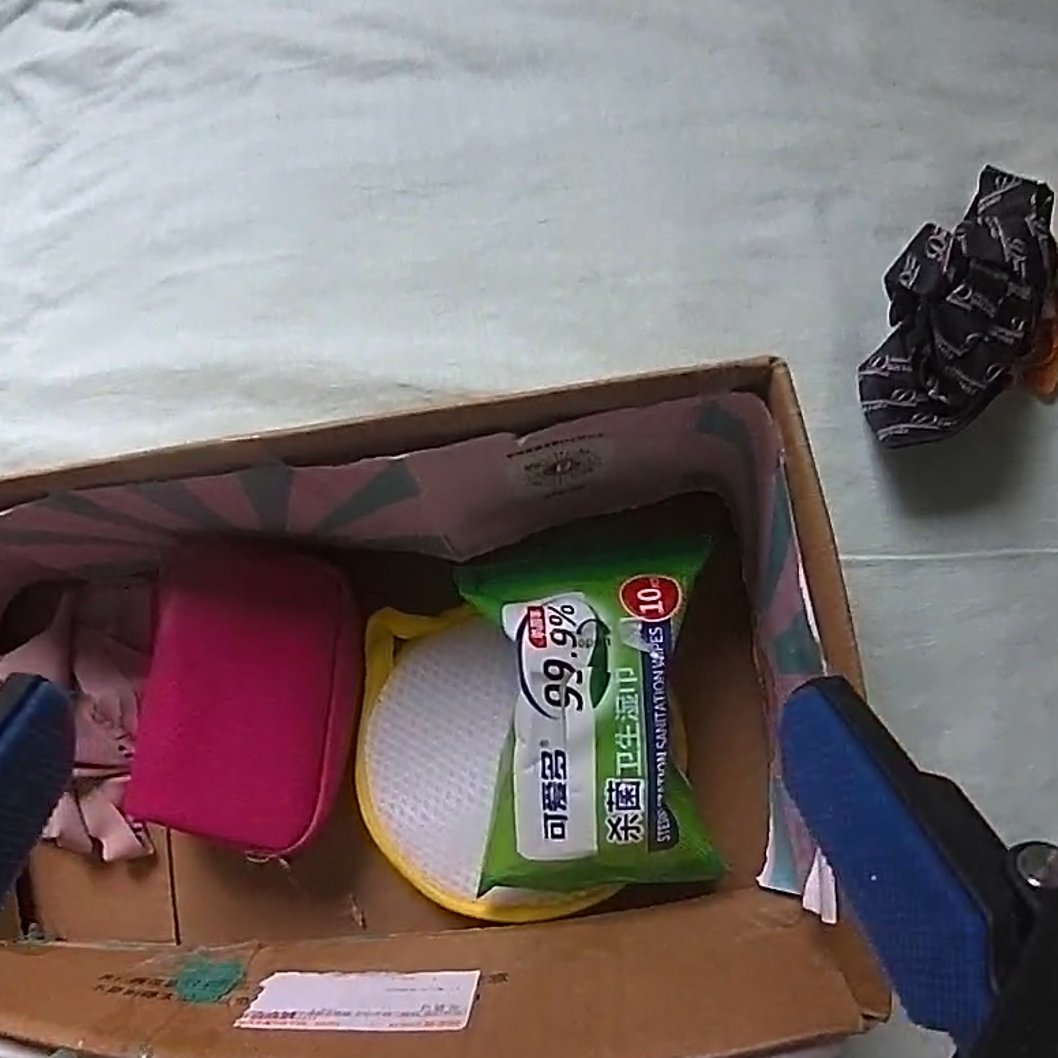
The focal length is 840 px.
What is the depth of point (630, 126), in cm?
32.6
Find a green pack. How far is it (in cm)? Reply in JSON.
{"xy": [589, 792], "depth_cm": 21.1}
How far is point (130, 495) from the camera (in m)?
0.238
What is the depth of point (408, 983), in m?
0.206
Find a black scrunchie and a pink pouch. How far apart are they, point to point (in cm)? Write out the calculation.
Black scrunchie: at (967, 295), depth ≈ 21.3 cm
Pink pouch: at (248, 706), depth ≈ 25.0 cm
Difference in the image plane ≈ 25.4 cm
Depth difference = 25.0 - 21.3 = 3.7 cm
Straight-line distance = √(difference in the image plane² + depth difference²) = √(25.4² + 3.7²) = 25.7 cm
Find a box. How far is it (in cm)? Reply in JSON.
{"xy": [142, 965], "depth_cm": 23.4}
